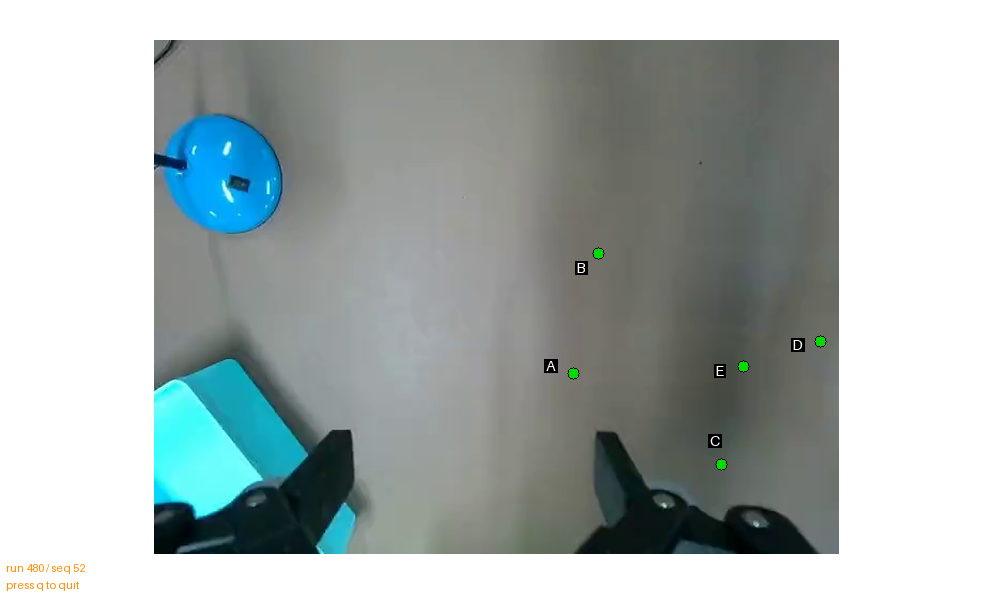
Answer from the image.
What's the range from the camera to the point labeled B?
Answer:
I'd estimate 53.9 cm.
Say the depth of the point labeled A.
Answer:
Maybe 57.5 cm.
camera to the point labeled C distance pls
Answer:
It's 60.5 cm away.
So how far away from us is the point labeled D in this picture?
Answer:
Around 56.2 cm.
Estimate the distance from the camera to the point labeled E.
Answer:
It's about 57.1 cm away.
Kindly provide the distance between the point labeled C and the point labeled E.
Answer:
Best guess: 15.4 cm.
